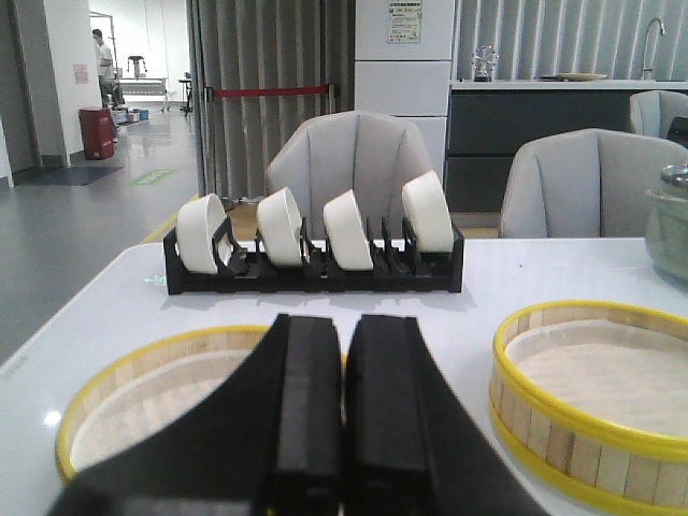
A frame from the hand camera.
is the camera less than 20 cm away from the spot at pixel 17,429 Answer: no
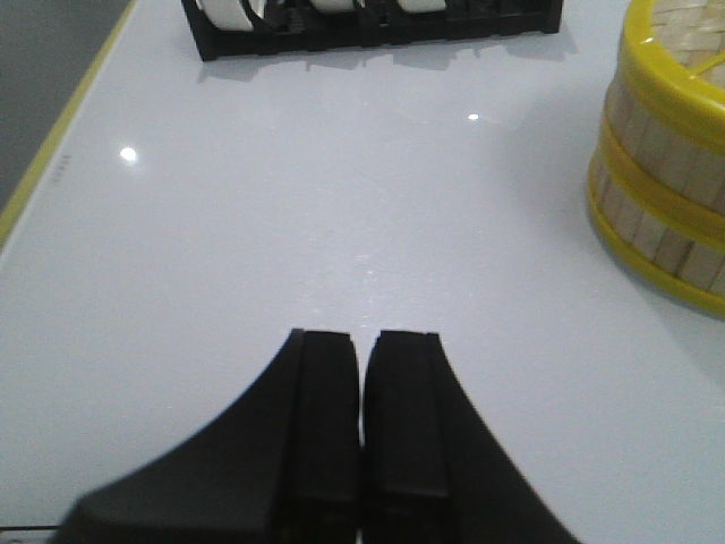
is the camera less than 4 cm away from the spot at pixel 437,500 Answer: no
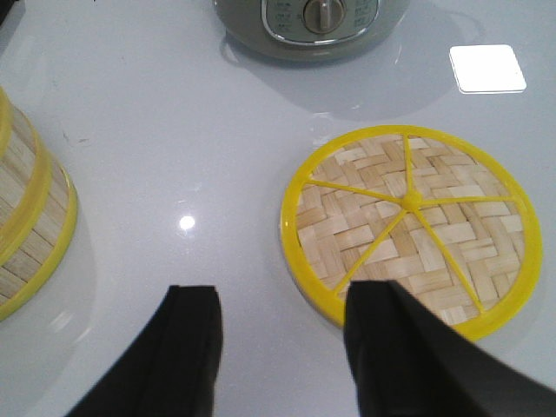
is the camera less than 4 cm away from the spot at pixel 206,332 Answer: no
